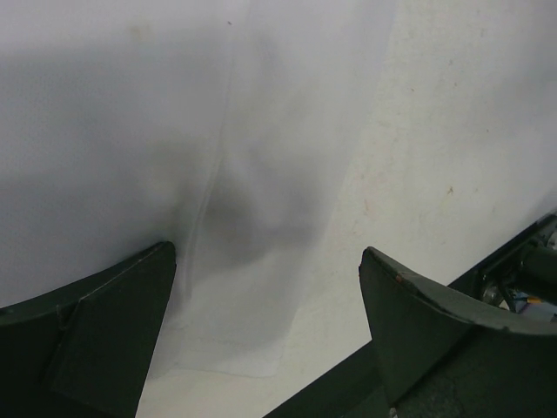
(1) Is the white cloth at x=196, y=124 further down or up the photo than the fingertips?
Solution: up
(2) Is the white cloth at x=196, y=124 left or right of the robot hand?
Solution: left
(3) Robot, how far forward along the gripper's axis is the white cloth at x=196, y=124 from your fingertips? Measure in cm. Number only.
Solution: 3.5
